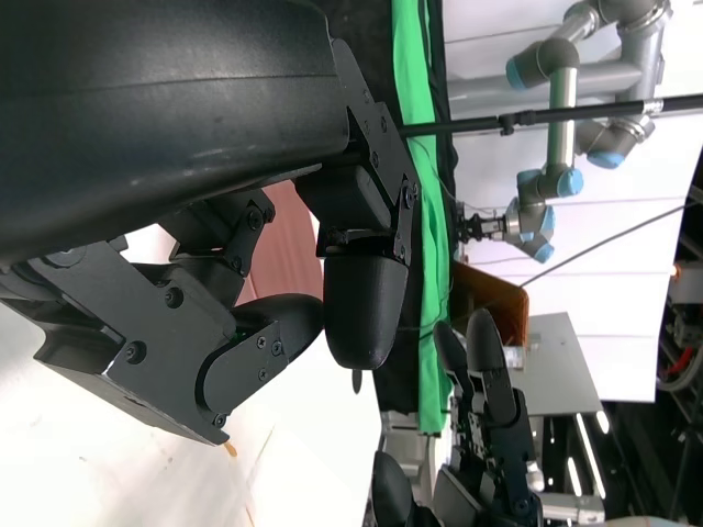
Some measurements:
Q1. What's the length of the vector from the surface at (657, 502) to the surface at (462, 176) (feet)? Just the number.
A1. 13.3

Q2. Give the 3D distance separating the surface at (588, 328) and the surface at (278, 481). I need it in feet. Just the number.
A2. 7.0

Q3. Please compare the surface at (235, 113) and the surface at (588, 328) and say which is nearer to the camera.
A3. surface at (235, 113)

Q4. What is the Euclidean distance between the surface at (482, 450) and the surface at (538, 318) (feet)? Just the number.
A4. 5.4

Q5. Tell me how far into the scene the surface at (482, 450) sits, measured from the camera. I need it in feet. Just the number.
A5. 0.7

